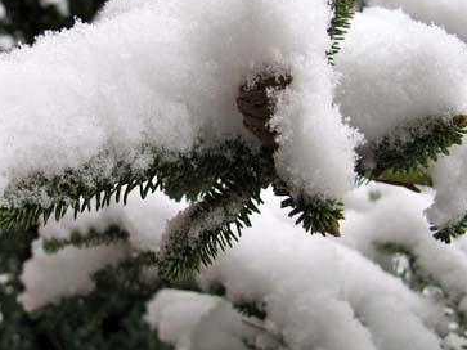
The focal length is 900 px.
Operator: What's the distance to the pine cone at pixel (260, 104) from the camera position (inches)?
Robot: 20.9
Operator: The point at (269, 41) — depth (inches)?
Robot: 21.1
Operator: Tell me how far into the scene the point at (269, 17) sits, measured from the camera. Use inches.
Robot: 21.1
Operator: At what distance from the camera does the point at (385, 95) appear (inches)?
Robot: 22.4
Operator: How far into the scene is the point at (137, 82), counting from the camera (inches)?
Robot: 21.4
